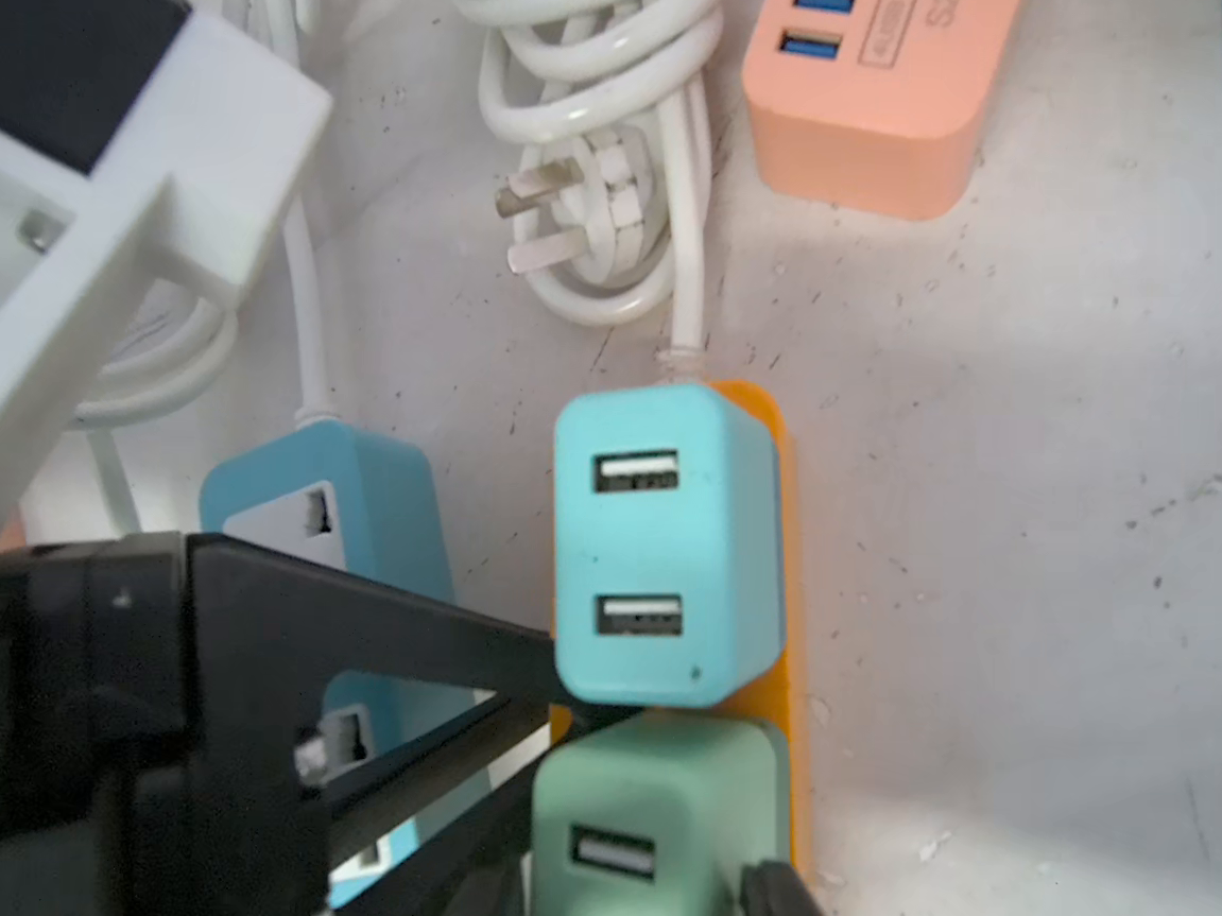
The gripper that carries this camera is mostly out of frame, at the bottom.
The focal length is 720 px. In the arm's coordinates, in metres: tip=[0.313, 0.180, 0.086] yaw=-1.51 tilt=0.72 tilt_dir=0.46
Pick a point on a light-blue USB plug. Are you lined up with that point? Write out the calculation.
Light-blue USB plug: at (669, 563)
Going straight down, the gripper lands at: (629, 907)
Gap right in the image ~ 0.007 m
Gap up in the image ~ 0.042 m
Image right, in the arm's axes = (cos(yaw), sin(yaw)) = (cos(-1.51), sin(-1.51)) = (0.061, -0.998)
Image up, in the arm's axes = (-sin(yaw), cos(yaw)) = (0.998, 0.061)
Move = gap right * image right + gap up * image up = 0.007 * (0.061, -0.998) + 0.042 * (0.998, 0.061) = (0.042, -0.004) m
Goal = tip + move = (0.313, 0.180) + (0.042, -0.004) = (0.355, 0.176) m
Length of the move = sqrt(0.042**2 + (-0.004)**2) = 0.042 m
Lined up (within 0.02 m)? 0.042 >= 0.02, so no
